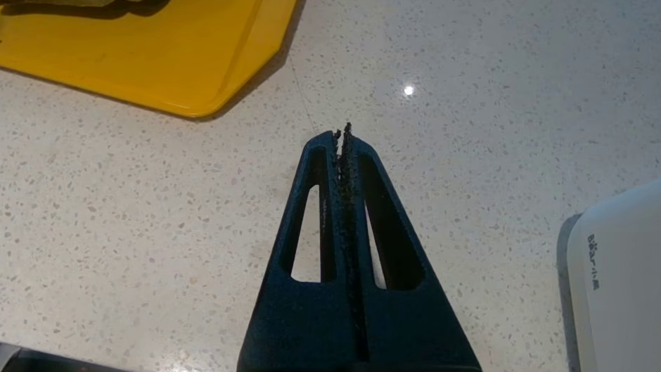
* **lens-to-white appliance located at 657,289 distance:** 0.251 metres
* **the surface at 181,213 → the white appliance located at 657,289 length:** 0.275 metres
* **the surface at 181,213 observed depth:** 0.294 metres
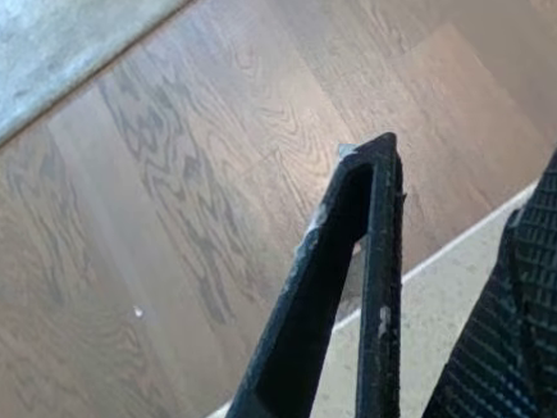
* **lens-to-surface at 553,58 distance:** 1.322 metres
* **the surface at 302,180 → the surface at 132,325 length:** 0.421 metres
* **the surface at 296,209 observed depth:** 1.492 metres
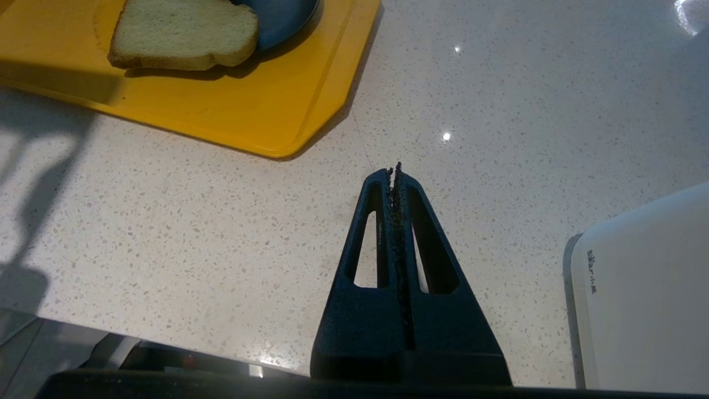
* **lens-to-white appliance located at 647,288 distance:** 0.230 metres
* **the surface at 486,129 → the white appliance located at 647,288 length:** 0.189 metres
* **the surface at 433,148 observed depth:** 0.342 metres
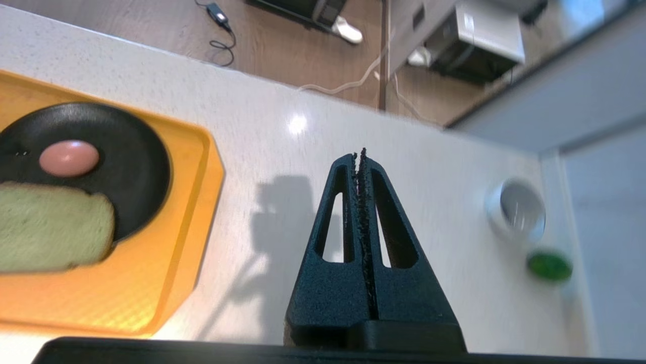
* **lens-to-lime located at 549,266 distance:** 0.604 metres
* **the small grey bowl located at 517,208 → the lime located at 549,266 length:** 0.119 metres
* **the small grey bowl located at 517,208 observed depth:** 0.644 metres
